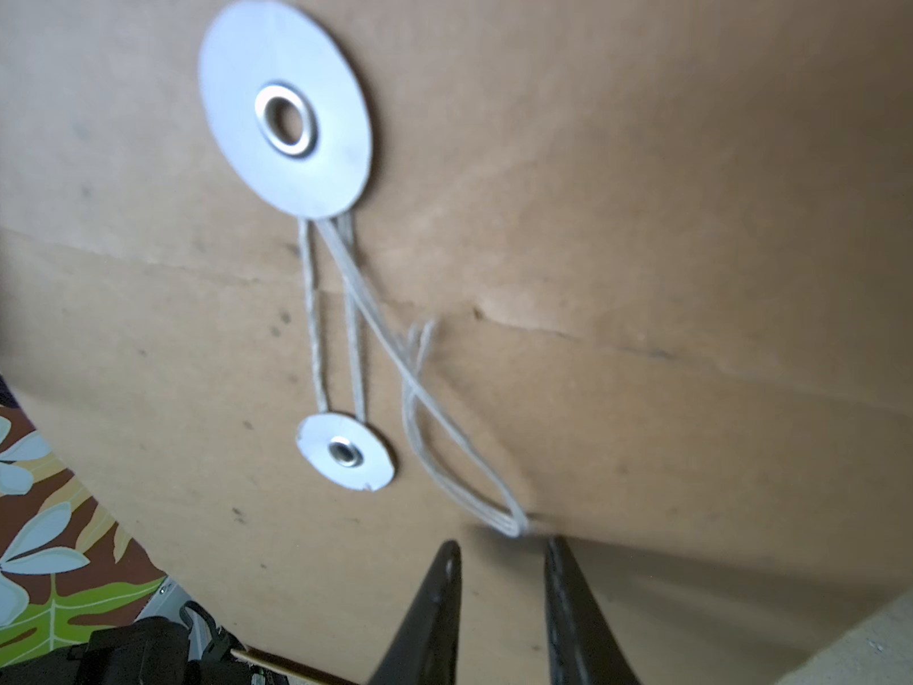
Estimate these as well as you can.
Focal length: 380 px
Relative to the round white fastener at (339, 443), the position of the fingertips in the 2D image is lower.
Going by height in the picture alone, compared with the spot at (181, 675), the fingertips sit higher.
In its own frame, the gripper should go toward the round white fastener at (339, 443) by 41 millimeters left and 23 millimeters up.
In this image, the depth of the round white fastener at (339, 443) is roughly 97 millimeters.
